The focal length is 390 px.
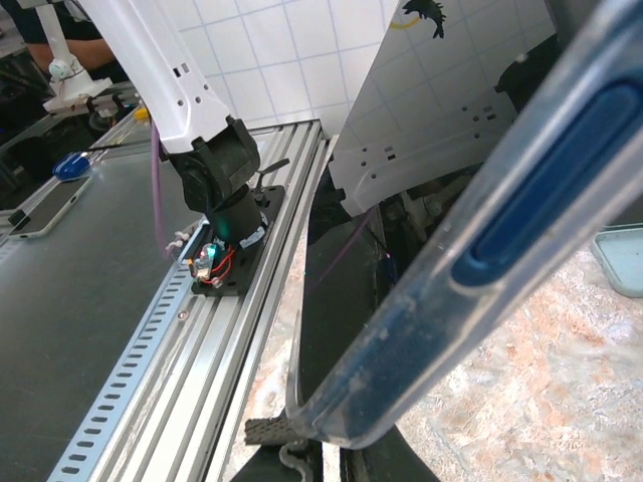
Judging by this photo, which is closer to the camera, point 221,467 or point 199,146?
point 221,467

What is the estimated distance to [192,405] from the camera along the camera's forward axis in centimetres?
34.7

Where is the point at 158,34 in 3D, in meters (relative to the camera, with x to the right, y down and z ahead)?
(-0.146, -0.181, 0.341)

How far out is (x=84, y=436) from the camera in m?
0.349

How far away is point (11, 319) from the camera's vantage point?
0.501 meters

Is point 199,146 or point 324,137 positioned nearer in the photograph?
point 199,146

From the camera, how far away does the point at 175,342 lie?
16.03 inches

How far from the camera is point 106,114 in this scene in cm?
115.9

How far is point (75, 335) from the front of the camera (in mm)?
450

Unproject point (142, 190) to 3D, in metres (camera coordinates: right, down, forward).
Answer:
(-0.321, -0.090, 0.685)

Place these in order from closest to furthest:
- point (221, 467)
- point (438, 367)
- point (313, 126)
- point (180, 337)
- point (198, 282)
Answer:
point (438, 367) < point (221, 467) < point (180, 337) < point (198, 282) < point (313, 126)

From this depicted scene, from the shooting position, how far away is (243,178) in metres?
0.431

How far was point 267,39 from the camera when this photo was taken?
0.639m

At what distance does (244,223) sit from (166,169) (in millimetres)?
344

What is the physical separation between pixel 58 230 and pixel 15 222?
0.103m

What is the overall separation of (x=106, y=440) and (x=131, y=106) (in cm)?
104.1

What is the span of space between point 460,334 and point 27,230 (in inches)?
31.47
